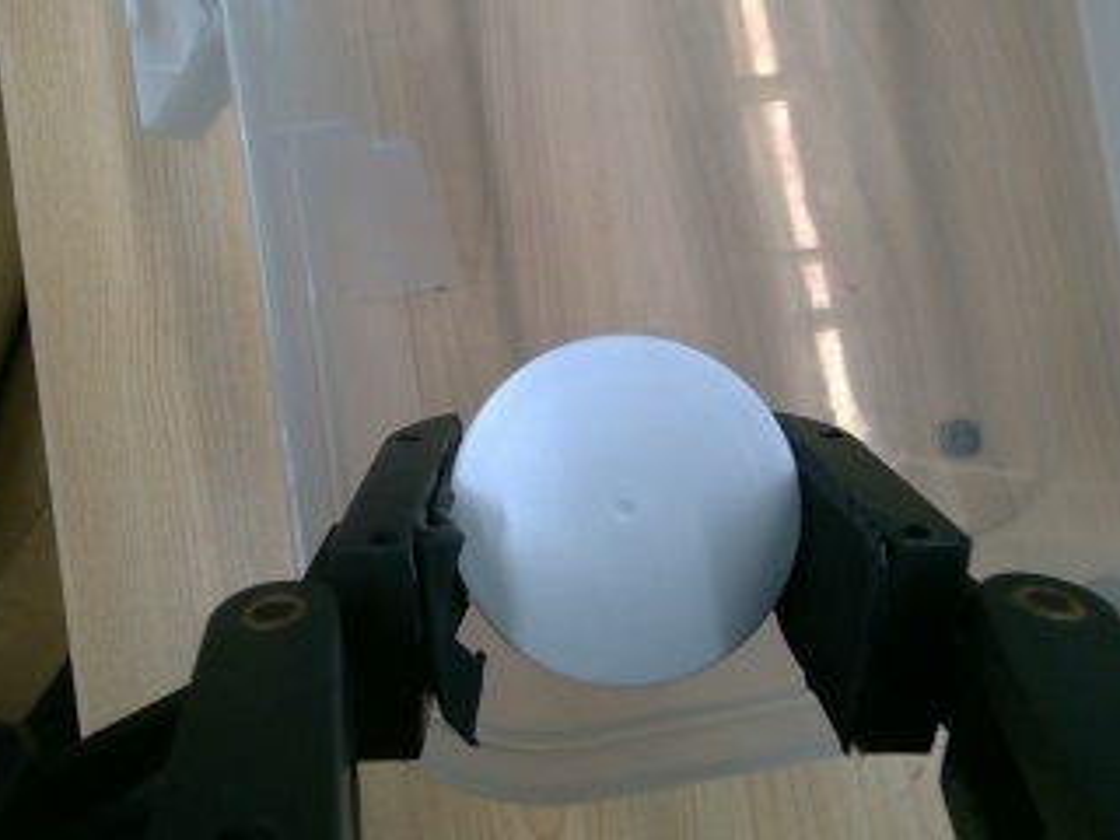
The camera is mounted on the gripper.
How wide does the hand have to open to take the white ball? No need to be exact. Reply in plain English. Somewhere near 4 cm.
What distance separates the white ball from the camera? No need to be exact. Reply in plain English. I'd say 9 cm.
